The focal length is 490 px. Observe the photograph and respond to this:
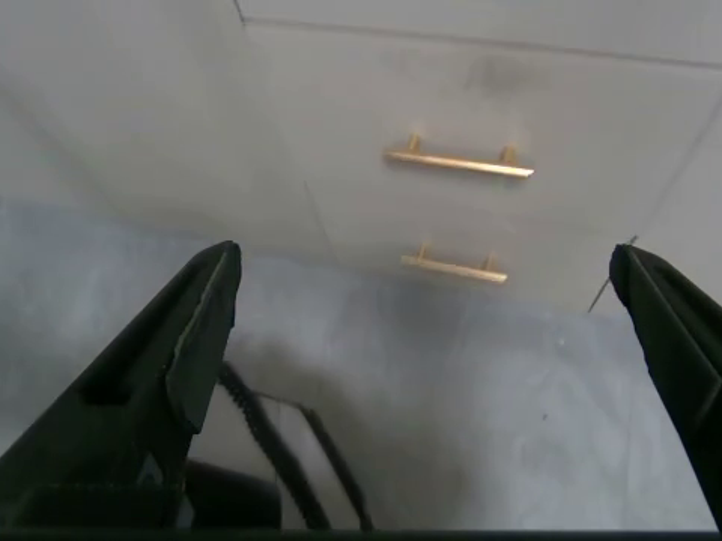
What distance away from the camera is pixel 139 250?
3.247ft

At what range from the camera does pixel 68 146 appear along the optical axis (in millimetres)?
770

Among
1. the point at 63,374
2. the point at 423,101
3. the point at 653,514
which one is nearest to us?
the point at 423,101

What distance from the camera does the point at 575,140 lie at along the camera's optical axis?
0.446 metres

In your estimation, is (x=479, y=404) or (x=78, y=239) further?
(x=78, y=239)

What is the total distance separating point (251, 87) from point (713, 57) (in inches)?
16.12

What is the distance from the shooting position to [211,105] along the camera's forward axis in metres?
0.566

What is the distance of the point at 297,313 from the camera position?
34.30 inches

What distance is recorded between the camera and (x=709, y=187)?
444 millimetres

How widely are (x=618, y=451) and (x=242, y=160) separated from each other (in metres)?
0.659

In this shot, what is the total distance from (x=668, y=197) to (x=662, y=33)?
19.2 cm

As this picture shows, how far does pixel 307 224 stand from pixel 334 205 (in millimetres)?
92

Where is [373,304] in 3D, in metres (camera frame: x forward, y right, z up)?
(0.851, 0.023, -0.058)

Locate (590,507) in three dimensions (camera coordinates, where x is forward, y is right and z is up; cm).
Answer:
(65.8, 31.7, -32.8)

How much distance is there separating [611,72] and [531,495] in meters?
0.565

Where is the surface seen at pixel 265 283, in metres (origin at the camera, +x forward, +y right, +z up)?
(0.907, -0.172, -0.023)

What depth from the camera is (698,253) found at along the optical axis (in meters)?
0.534

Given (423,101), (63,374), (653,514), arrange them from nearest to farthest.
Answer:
(423,101)
(653,514)
(63,374)

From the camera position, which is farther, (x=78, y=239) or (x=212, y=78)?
(x=78, y=239)

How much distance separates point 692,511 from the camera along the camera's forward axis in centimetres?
64.7

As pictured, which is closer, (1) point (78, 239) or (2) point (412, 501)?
(2) point (412, 501)

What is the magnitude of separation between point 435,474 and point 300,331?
1.048 ft

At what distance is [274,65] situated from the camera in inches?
18.76
